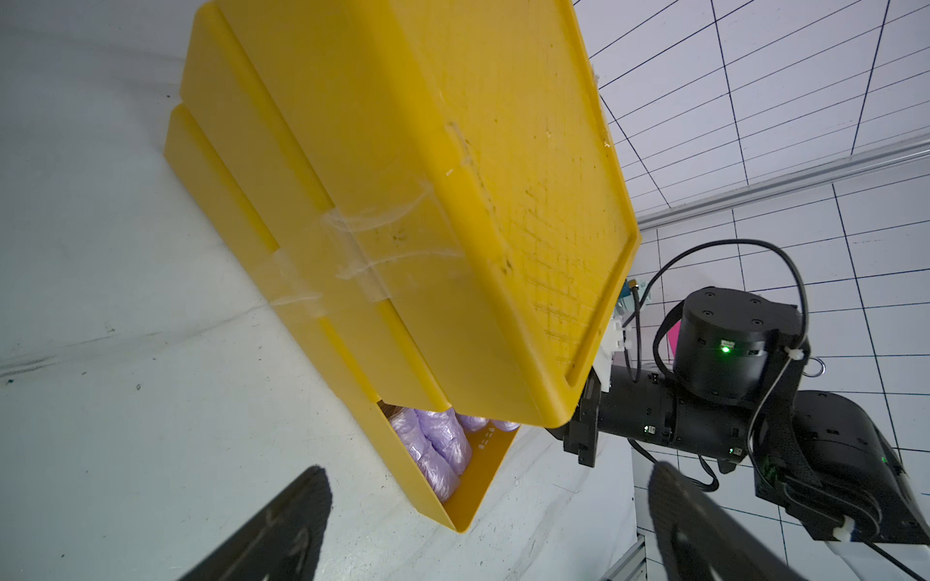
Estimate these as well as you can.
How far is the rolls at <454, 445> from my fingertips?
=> roughly 25.4 cm
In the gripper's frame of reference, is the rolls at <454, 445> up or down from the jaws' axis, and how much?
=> down 19.0 cm
